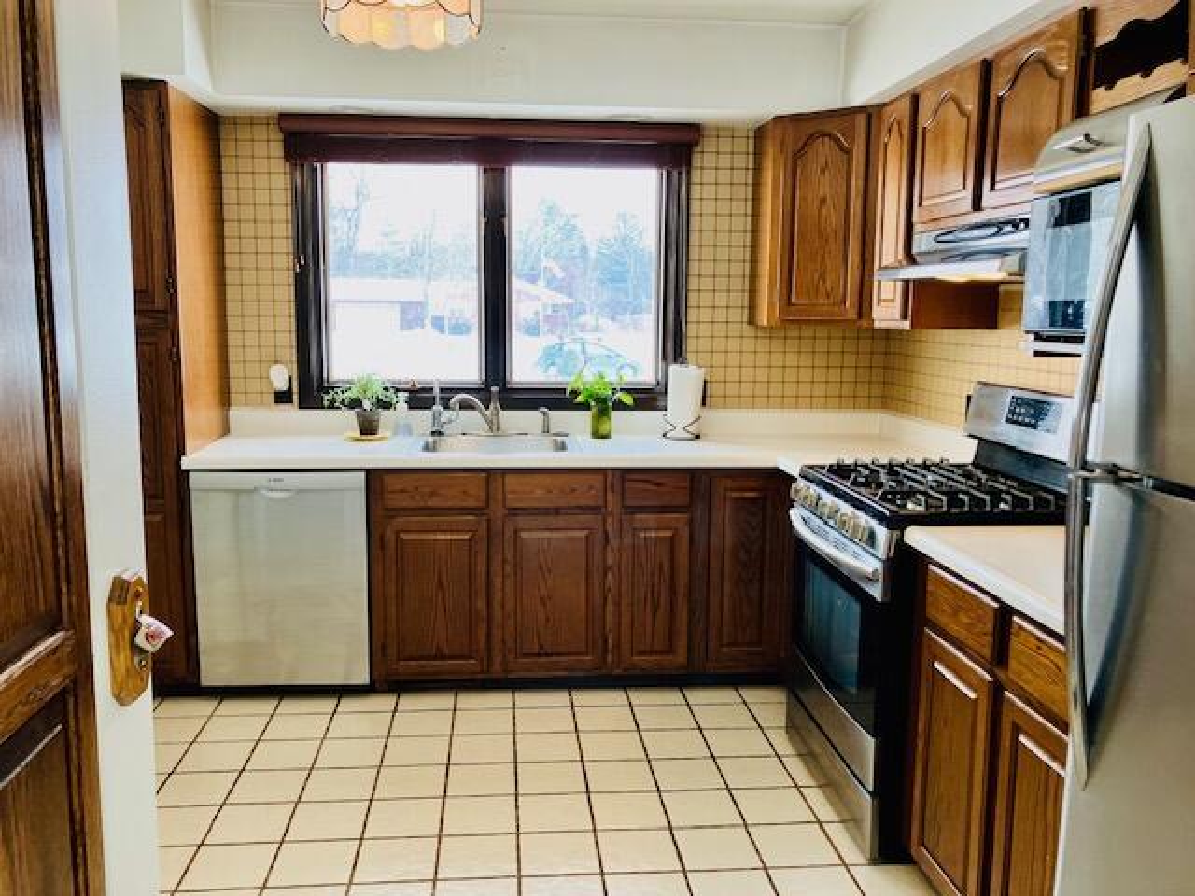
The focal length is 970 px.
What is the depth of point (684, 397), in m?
3.951
